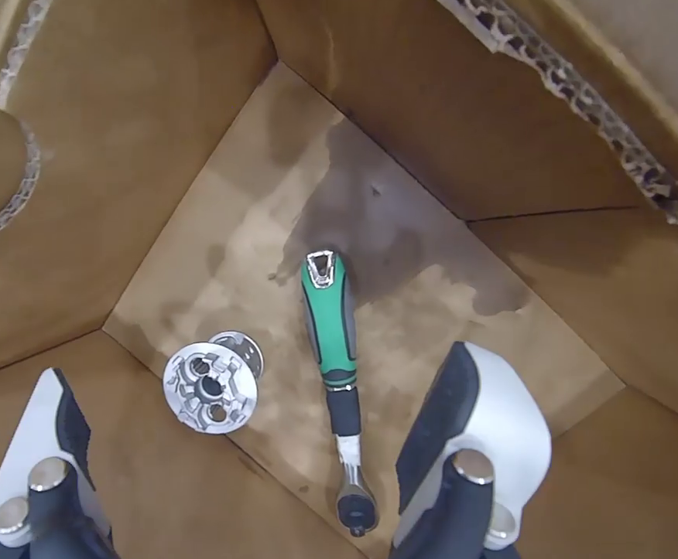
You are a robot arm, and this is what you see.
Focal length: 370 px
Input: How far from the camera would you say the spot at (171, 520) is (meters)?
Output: 0.18 m
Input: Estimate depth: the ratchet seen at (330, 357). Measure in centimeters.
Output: 23 cm
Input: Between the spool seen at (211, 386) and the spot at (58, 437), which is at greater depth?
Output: the spool seen at (211, 386)
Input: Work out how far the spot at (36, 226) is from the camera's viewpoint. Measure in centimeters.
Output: 13 cm
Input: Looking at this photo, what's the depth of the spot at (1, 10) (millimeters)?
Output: 76 mm
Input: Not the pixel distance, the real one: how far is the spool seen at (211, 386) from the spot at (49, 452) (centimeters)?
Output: 13 cm
